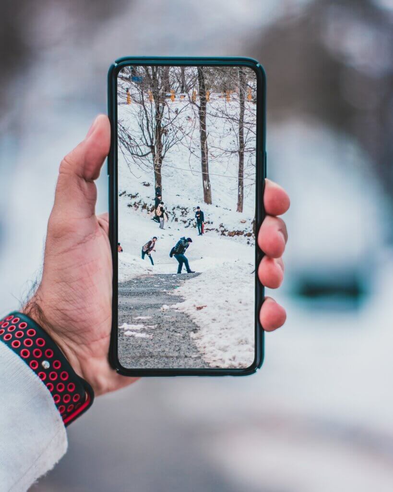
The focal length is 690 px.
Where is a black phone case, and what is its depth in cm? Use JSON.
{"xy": [260, 204], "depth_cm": 36.0}
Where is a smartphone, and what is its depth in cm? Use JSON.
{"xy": [186, 214], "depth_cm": 35.5}
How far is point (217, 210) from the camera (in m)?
0.351
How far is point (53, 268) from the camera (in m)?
0.383
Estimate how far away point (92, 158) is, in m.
0.355
